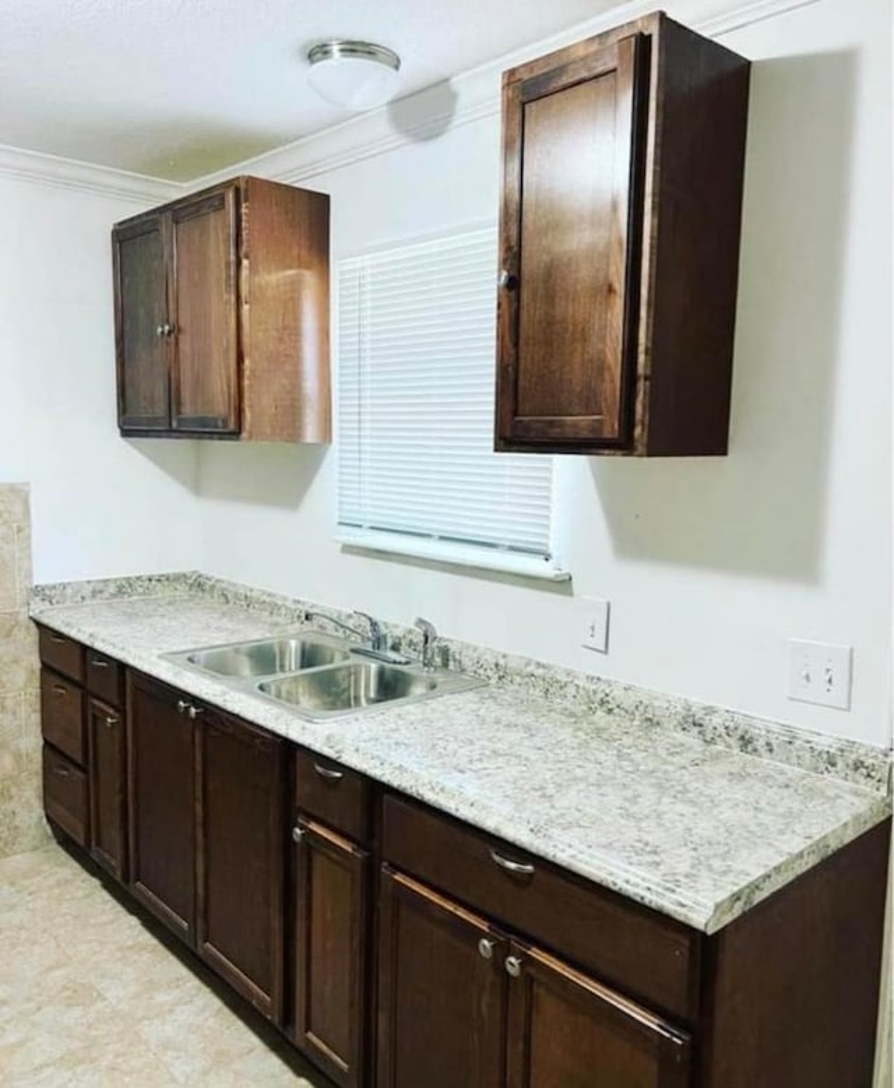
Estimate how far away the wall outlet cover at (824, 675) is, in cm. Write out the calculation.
Endpoints: (818, 642), (818, 707)
Real size ≈ 12.6 cm
Size in pixels = 707 - 642 = 65 px
Focal length ≈ 900 px
Depth = focal length · real size / size in pixels = 900 · 12.6 / 65 = 174.5 cm
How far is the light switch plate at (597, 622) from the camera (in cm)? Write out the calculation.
Endpoints: (596, 598), (594, 652)
Real size ≈ 12.9 cm
Size in pixels = √((596 - 594)² + (652 - 598)²) = 54 px
Depth = focal length · real size / size in pixels = 900 · 12.9 / 54 = 215.0 cm
